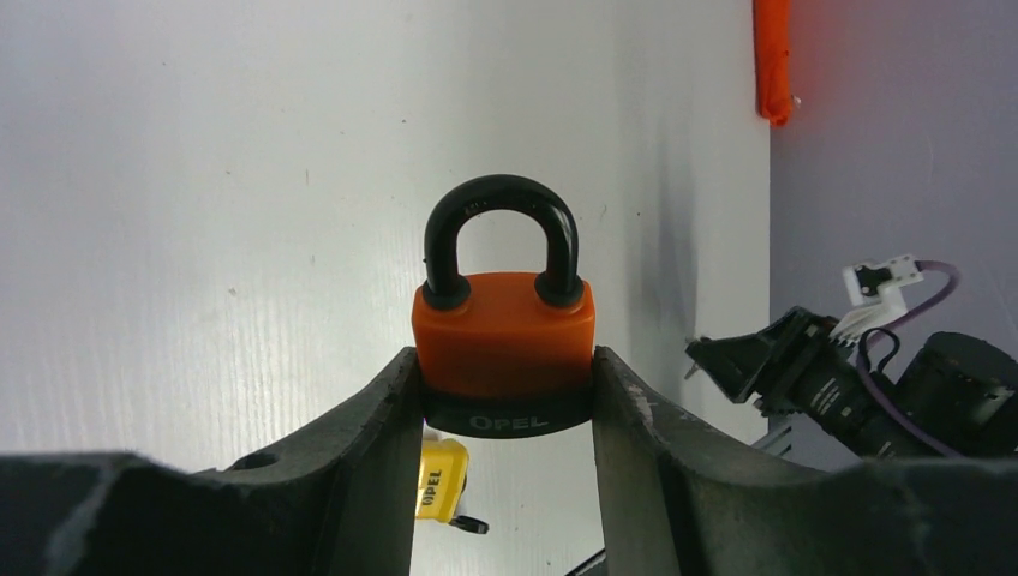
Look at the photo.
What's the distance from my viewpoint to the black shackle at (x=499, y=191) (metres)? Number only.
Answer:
0.105
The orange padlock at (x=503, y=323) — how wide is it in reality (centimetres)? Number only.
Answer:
4.3
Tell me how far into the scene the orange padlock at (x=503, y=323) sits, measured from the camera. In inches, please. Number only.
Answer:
4.8
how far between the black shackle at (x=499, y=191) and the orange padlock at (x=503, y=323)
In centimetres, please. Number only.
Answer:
3.2
